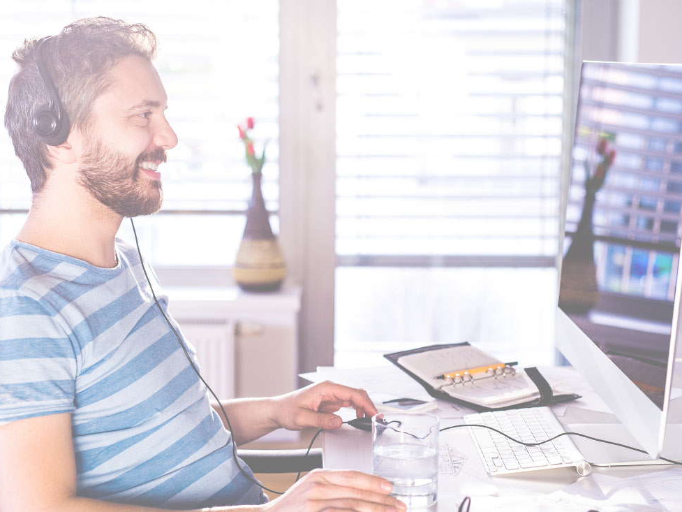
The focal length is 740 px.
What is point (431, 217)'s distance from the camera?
104 inches

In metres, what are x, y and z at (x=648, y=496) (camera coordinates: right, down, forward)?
(0.39, 0.30, 0.94)

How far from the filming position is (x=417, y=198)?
2.64 m

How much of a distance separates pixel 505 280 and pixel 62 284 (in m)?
1.98

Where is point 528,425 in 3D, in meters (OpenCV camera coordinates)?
(0.29, 0.26, 1.15)

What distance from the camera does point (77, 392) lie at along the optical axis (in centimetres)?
97

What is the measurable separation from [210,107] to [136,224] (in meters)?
0.50

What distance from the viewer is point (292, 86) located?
8.52 ft

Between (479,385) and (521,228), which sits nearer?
(479,385)

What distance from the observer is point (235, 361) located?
252cm

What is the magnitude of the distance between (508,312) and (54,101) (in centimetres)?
202

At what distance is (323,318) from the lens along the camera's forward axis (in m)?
2.69

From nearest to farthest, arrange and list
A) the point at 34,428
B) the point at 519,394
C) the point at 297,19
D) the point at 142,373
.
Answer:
1. the point at 34,428
2. the point at 142,373
3. the point at 519,394
4. the point at 297,19

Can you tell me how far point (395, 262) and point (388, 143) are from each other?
426mm

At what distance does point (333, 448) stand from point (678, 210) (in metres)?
0.59

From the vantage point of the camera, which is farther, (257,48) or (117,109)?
(257,48)

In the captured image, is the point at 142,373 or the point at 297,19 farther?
the point at 297,19

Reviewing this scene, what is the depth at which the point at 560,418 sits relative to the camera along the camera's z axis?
123 cm

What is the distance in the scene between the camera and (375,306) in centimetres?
273

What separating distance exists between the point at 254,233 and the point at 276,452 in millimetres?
1264

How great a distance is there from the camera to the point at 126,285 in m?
1.14

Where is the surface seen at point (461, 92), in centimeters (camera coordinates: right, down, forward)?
(42, -57, 260)

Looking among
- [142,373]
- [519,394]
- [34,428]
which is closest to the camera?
[34,428]
